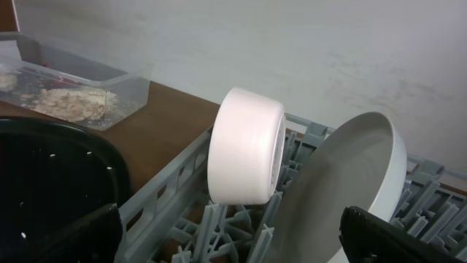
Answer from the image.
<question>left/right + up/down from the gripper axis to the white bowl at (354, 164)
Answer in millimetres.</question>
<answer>right by 126 mm, then down by 62 mm</answer>
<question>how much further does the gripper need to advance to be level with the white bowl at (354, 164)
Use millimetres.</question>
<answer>137 mm</answer>
